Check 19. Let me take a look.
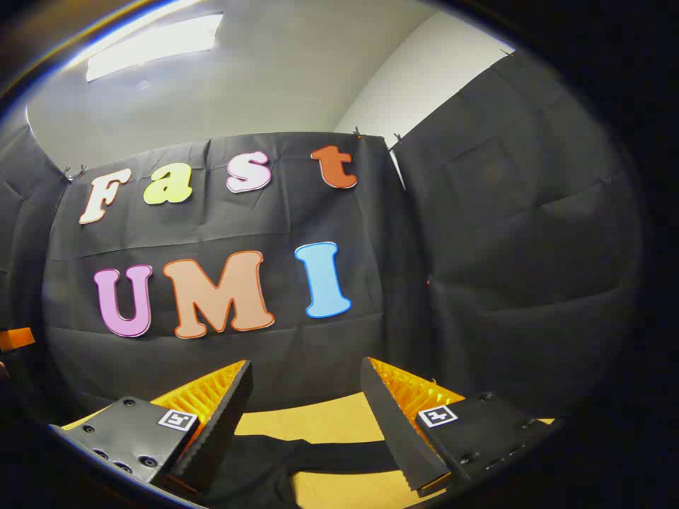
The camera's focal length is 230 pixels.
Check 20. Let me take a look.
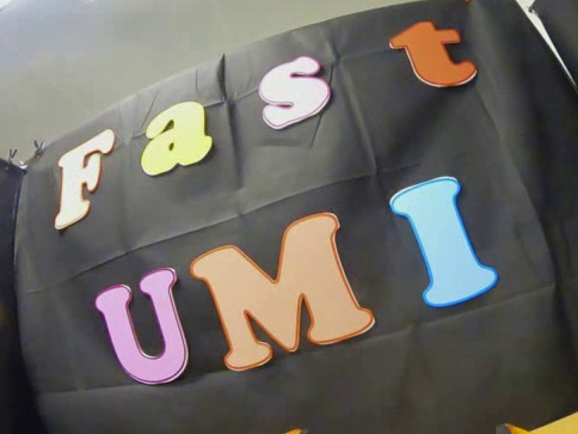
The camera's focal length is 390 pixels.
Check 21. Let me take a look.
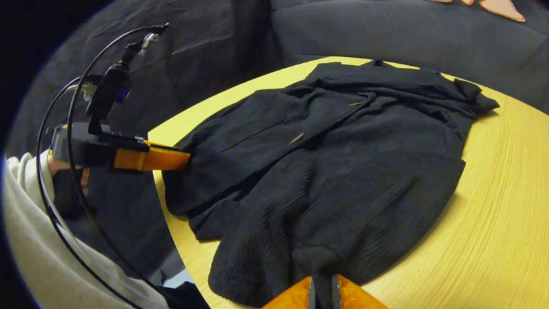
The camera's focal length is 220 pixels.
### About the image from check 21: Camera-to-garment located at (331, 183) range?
It's roughly 18.6 cm from the lens.

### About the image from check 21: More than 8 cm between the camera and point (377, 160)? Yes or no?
Yes

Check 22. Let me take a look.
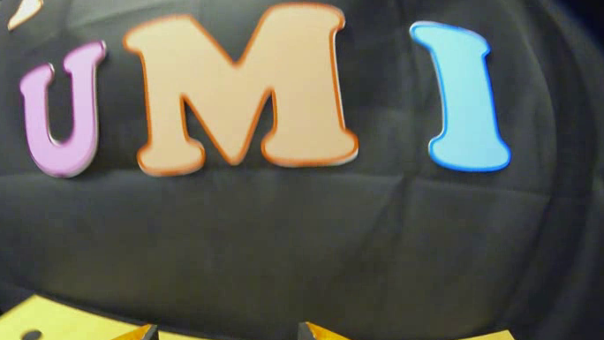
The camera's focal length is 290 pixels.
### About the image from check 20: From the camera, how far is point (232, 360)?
Point (232, 360) sits about 79.9 cm away.

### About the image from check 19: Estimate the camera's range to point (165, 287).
I'd say 59.3 cm.

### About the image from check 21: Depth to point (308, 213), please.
Close to 16.8 cm.

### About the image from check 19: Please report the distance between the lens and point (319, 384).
About 67.0 cm.

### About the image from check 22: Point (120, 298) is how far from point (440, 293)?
That's roughly 63.5 cm.

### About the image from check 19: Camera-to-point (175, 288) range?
Close to 60.4 cm.

